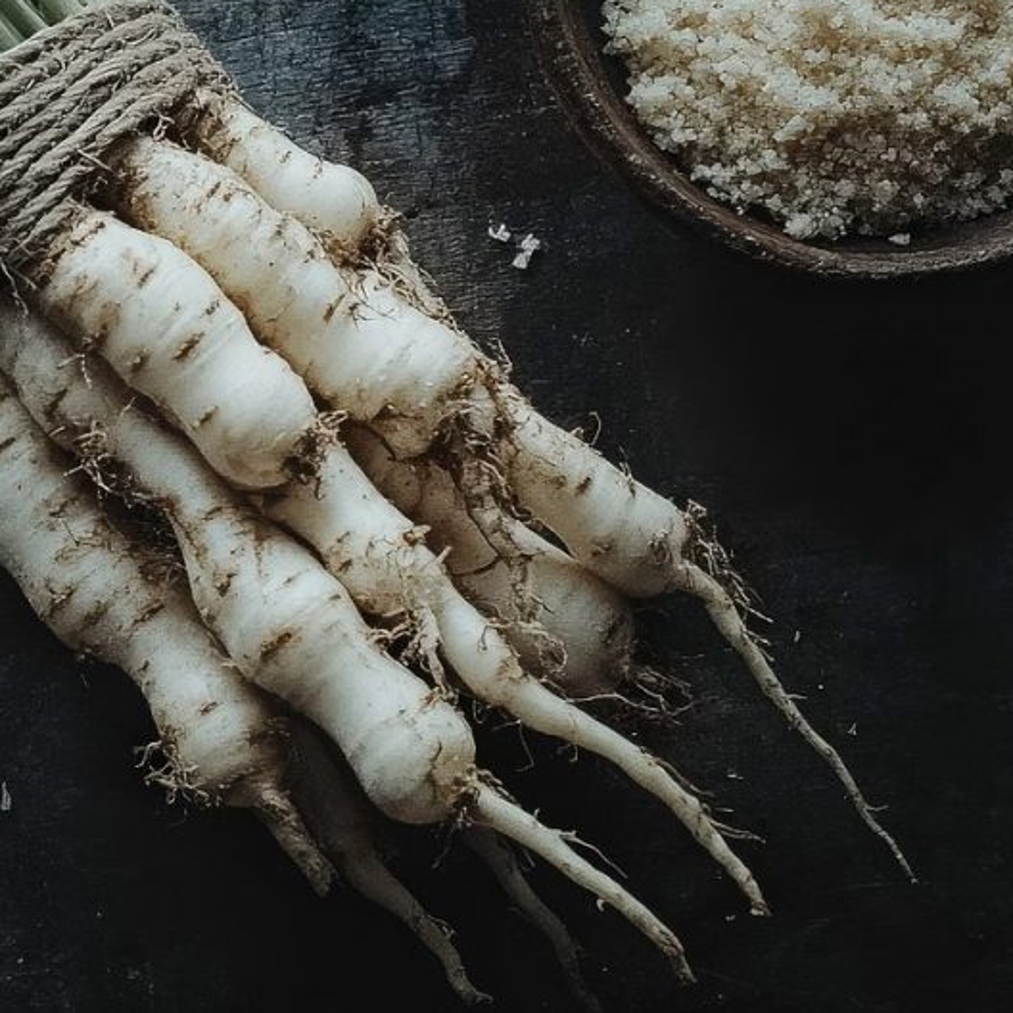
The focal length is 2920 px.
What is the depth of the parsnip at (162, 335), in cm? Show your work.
Edges: (60, 236), (301, 454)
Actual span ≈ 6.4 cm
Span in pixels = √((301 − 60)² + (454 − 236)²) = 325 px
Distance = focal length × actual span / span in pixels = 2920 × 6.4 / 325 = 57.5 cm
